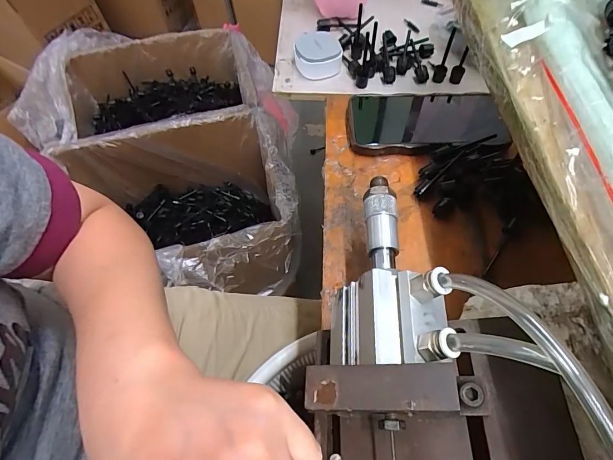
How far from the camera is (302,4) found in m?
0.485

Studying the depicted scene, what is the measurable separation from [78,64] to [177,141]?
40.7cm

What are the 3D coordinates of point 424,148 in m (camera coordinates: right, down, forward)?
(0.120, -0.082, 0.344)

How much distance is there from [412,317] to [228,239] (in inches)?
18.42

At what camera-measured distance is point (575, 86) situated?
0.179m

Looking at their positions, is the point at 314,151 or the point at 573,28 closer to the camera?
the point at 573,28

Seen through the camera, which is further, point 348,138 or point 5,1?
point 5,1

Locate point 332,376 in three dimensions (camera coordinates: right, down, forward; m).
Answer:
(0.013, 0.071, 0.167)

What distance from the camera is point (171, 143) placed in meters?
0.784

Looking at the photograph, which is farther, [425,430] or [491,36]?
[491,36]

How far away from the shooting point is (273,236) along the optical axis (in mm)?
619

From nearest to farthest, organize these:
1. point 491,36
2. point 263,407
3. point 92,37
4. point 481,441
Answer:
1. point 263,407
2. point 481,441
3. point 491,36
4. point 92,37

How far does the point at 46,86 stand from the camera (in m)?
0.770

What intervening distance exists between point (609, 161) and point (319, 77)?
333 mm

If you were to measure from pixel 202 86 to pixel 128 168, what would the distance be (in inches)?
12.93

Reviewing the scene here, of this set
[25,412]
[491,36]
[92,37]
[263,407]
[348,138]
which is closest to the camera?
[263,407]

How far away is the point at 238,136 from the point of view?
2.601 feet

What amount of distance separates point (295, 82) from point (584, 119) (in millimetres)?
316

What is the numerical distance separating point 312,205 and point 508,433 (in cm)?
114.3

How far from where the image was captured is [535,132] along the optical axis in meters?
0.181

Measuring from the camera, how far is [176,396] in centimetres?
15.5

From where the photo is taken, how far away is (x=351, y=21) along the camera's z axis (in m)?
0.462

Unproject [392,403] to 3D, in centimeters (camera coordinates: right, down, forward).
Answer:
(3.9, 7.7, 15.2)
